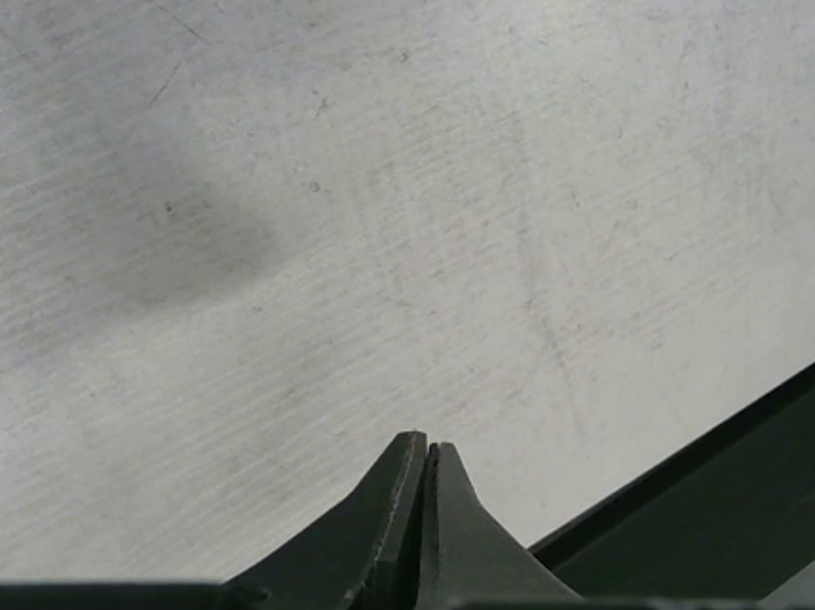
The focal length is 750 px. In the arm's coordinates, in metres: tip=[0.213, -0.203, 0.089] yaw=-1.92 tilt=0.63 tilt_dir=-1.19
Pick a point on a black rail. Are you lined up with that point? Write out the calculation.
Black rail: pixel (796, 458)
Where the gripper would land if lowered straight down: (304, 320)
Error right in the picture ≈ 0.246 m
Error up in the picture ≈ -0.126 m
Picture right, in the arm's axes = (cos(yaw), sin(yaw)) = (cos(-1.92), sin(-1.92)) = (-0.342, -0.940)
Picture up, in the arm's axes = (-sin(yaw), cos(yaw)) = (0.940, -0.342)
Move = error right × picture right + error up × picture up = 0.246 × (-0.342, -0.940) + (-0.126) × (0.940, -0.342) = (-0.203, -0.188) m
Target = tip + move = (0.213, -0.203) + (-0.203, -0.188) = (0.010, -0.391) m
Distance to move = √((-0.203)² + (-0.188)²) = 0.277 m
Lined up (within 0.02 m)? 0.277 ≥ 0.02, so no
